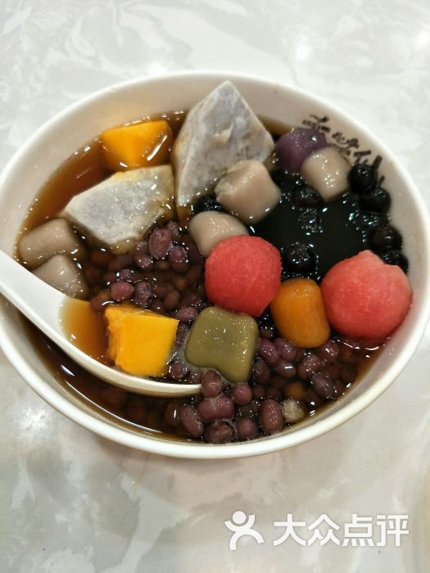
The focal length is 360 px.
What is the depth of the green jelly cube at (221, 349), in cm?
13.6
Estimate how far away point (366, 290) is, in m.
0.113
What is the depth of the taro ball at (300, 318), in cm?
13.9
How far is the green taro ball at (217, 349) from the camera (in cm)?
13.6
